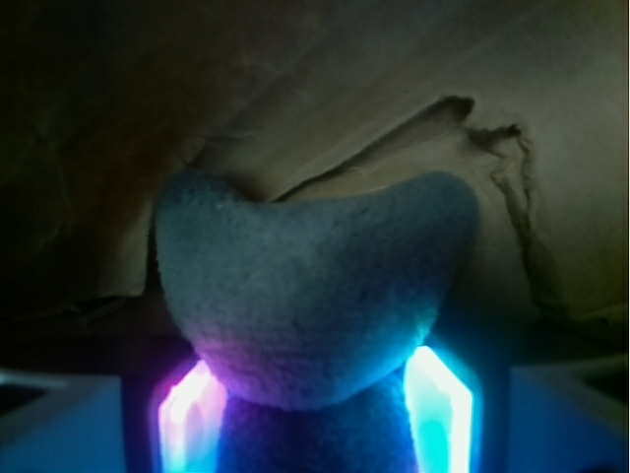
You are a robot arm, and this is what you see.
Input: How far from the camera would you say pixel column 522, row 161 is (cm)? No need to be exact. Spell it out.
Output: Six centimetres.
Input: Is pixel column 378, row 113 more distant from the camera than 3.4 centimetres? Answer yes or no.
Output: Yes.
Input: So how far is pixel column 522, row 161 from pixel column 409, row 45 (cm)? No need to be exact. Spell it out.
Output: Three centimetres.
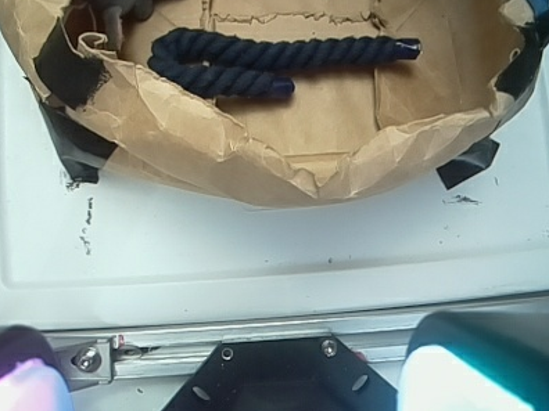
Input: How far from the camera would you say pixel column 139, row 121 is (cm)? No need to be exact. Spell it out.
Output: Seventeen centimetres.
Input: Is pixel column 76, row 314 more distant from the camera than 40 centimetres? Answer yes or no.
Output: No.
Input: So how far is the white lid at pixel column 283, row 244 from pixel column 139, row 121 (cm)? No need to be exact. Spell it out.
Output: Fourteen centimetres.
